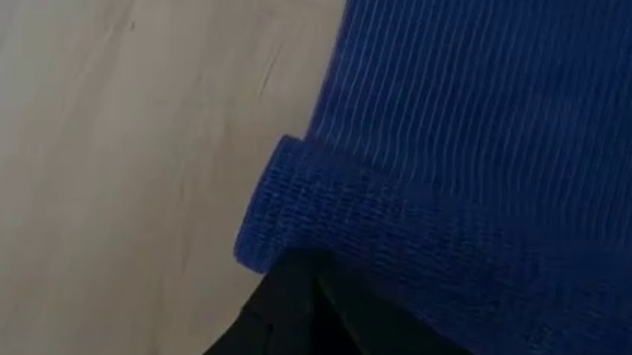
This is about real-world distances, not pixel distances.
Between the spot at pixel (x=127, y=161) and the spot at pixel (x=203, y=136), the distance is 2.6 centimetres.
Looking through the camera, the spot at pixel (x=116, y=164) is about 14.9 centimetres away.
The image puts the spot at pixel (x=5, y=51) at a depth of 15.6 centimetres.
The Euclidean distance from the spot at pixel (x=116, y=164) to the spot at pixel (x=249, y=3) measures 6.7 centimetres.
